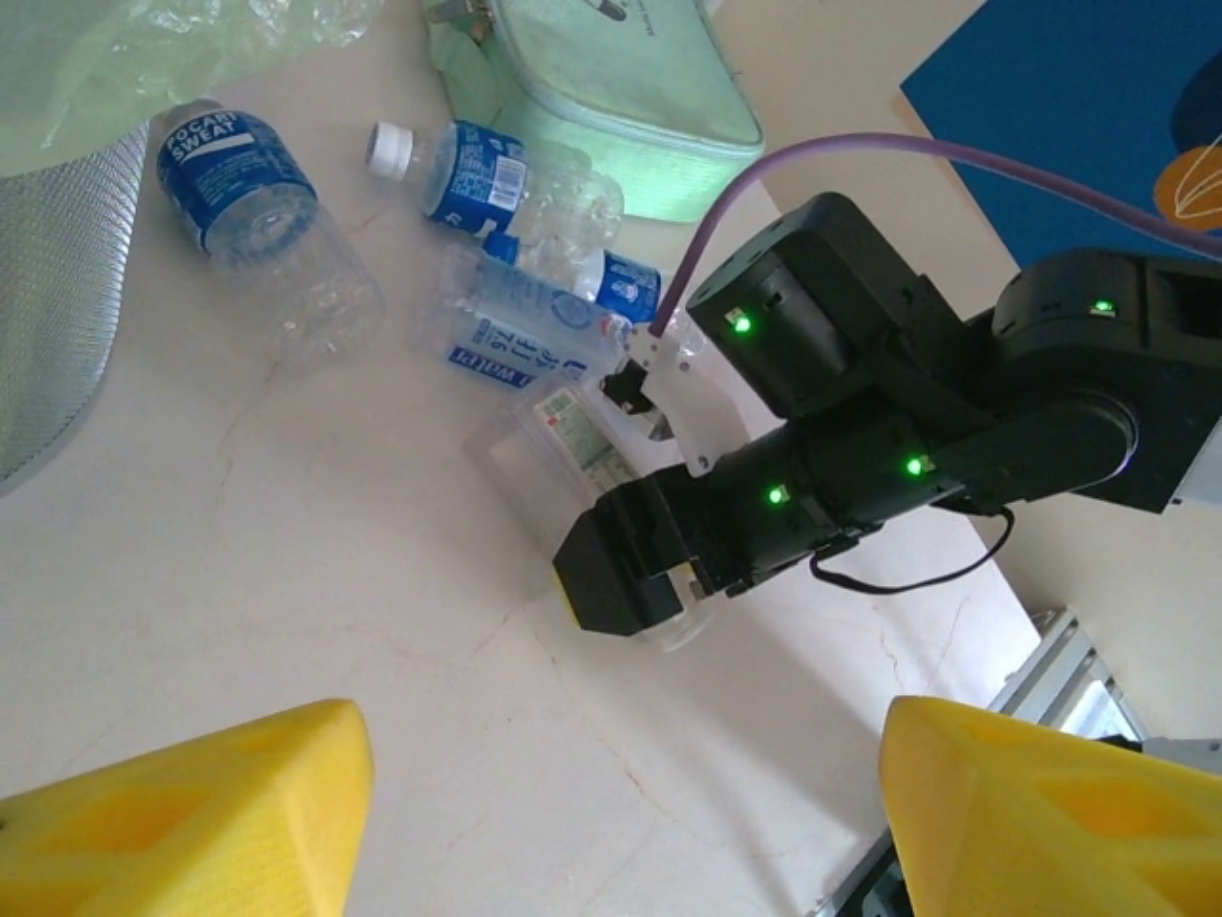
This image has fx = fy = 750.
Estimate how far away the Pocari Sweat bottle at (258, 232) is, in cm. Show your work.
Real size ≈ 6.1 cm
Edges: (214, 262), (315, 194)
Apparent size = √((315 − 214)² + (262 − 194)²) = 122 px
Depth = focal length × real size ÷ apparent size = 750 × 6.1 ÷ 122 = 37.5 cm
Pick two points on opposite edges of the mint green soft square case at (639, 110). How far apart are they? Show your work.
Real size ≈ 23.2 cm
Edges: (455, 110), (753, 110)
Apparent size = 753 − 455 = 298 px
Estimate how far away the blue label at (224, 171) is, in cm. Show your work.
Real size ≈ 6.0 cm
Edges: (169, 198), (283, 144)
Apparent size = √((283 − 169)² + (198 − 144)²) = 126 px
Depth = focal length × real size ÷ apparent size = 750 × 6.0 ÷ 126 = 35.7 cm
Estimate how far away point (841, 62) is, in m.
0.719
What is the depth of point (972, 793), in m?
0.071
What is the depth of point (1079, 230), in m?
0.613
